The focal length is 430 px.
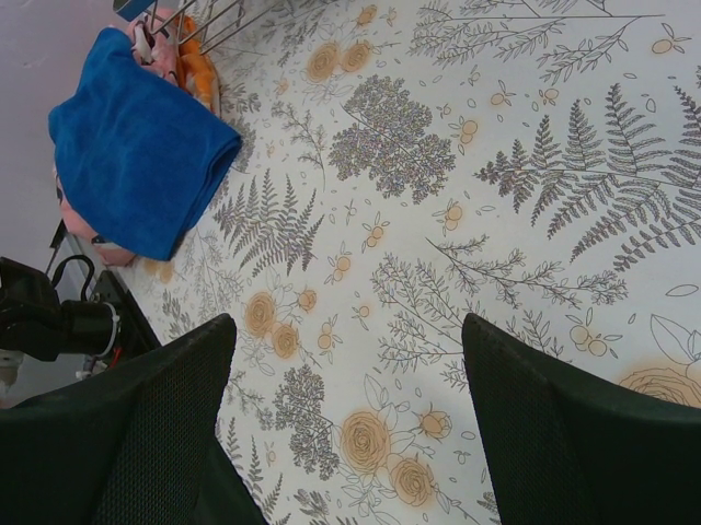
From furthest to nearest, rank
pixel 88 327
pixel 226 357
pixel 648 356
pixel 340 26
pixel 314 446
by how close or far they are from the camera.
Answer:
pixel 88 327 > pixel 340 26 > pixel 314 446 > pixel 648 356 > pixel 226 357

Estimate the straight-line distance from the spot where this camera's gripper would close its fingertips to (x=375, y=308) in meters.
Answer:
0.16

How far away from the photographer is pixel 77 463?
64 mm

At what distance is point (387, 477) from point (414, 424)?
4.0 cm

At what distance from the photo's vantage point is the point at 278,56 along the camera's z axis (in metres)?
0.44

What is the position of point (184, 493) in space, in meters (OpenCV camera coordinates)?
(-0.041, 0.056, 0.105)

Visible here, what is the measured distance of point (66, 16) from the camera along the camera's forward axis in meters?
0.59

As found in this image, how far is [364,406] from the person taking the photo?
0.968 feet

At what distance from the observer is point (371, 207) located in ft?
1.07

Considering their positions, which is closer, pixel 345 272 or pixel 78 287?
pixel 345 272

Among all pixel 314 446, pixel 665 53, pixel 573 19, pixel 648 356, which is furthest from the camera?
pixel 314 446

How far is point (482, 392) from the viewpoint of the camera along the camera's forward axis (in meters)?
0.12

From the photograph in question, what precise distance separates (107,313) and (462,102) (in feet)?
1.50

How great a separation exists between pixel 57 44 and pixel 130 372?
70.5 cm

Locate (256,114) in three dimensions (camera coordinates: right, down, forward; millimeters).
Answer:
(-97, -158, 443)

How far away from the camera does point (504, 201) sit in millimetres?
263

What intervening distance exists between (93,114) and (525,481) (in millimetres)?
578

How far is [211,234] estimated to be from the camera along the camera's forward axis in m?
0.45

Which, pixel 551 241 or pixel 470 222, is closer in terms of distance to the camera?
pixel 551 241

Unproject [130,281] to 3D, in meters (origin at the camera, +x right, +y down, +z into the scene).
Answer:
(-0.277, 0.018, 0.538)

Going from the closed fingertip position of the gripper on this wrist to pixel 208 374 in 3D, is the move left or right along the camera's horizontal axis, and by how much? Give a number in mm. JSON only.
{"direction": "left", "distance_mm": 39}

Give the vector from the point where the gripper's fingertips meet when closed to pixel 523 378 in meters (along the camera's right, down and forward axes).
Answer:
(0.040, 0.006, -0.054)

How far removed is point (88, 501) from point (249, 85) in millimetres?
463

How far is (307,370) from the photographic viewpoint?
0.33m

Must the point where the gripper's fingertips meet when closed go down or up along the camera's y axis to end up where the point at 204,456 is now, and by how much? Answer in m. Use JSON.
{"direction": "down", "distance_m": 0.034}

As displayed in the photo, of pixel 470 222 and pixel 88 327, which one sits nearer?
pixel 470 222

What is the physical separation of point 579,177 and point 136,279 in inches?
19.49
